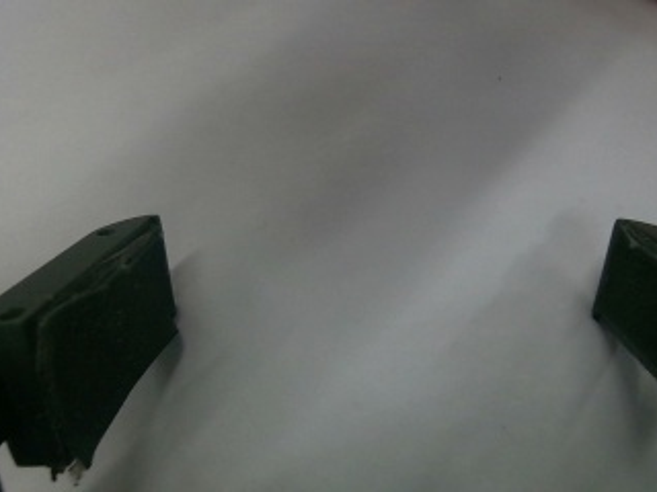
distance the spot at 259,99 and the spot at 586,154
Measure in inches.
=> 3.4 in
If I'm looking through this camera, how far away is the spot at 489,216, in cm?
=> 10.5 cm
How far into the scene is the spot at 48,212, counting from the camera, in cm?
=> 10.9 cm
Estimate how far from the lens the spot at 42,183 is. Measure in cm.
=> 11.2 cm
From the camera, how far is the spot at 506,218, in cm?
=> 10.5 cm
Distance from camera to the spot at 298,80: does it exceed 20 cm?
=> no
